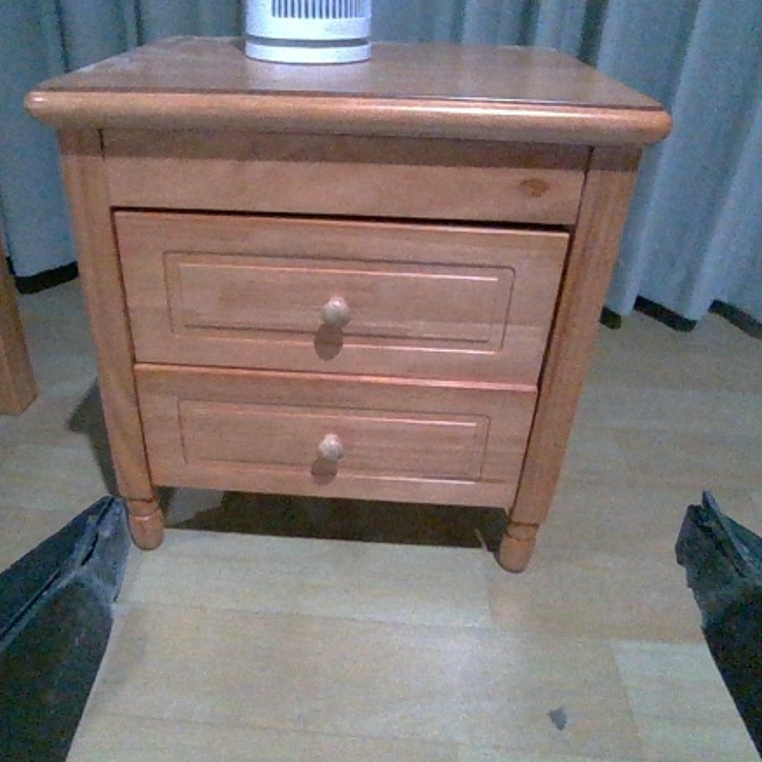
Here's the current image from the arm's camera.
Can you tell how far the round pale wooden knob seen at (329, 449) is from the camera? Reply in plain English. Roughly 64.8 cm from the viewpoint.
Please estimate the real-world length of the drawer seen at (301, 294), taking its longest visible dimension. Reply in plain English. Around 35.6 cm long.
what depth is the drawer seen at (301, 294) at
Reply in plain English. About 57.8 cm from the camera.
